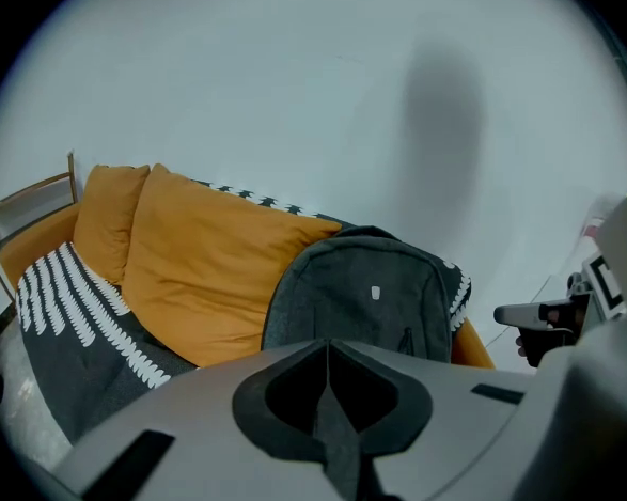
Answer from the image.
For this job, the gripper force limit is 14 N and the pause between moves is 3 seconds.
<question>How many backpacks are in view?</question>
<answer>There is one backpack in view.</answer>
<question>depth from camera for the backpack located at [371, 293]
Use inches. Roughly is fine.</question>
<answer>10 in.</answer>
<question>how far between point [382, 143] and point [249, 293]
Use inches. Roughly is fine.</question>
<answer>15 in.</answer>
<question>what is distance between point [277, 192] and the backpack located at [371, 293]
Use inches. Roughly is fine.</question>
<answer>12 in.</answer>
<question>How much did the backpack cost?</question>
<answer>The photo can't show what the backpack cost.</answer>
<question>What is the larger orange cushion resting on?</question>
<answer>The larger orange cushion is resting on the sofa.</answer>
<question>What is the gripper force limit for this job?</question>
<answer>The gripper force limit is 14 N.</answer>
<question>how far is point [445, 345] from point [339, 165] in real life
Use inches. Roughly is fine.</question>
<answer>17 in.</answer>
